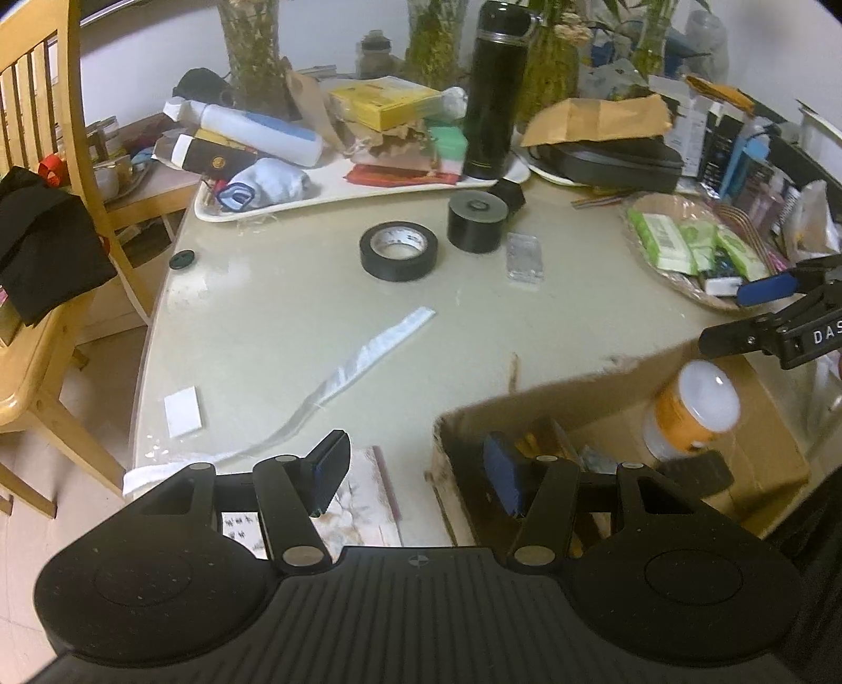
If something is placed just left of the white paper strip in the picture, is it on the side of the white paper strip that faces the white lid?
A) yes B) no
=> B
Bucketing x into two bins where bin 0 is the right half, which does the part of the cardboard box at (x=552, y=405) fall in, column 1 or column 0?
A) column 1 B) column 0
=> B
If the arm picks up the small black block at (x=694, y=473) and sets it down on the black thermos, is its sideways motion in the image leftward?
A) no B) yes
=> B
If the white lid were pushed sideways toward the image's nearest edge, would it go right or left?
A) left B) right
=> B
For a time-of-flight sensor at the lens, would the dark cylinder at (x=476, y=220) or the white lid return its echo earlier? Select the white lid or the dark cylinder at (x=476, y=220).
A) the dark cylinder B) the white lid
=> B
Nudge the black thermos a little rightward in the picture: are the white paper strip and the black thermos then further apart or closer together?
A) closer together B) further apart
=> B
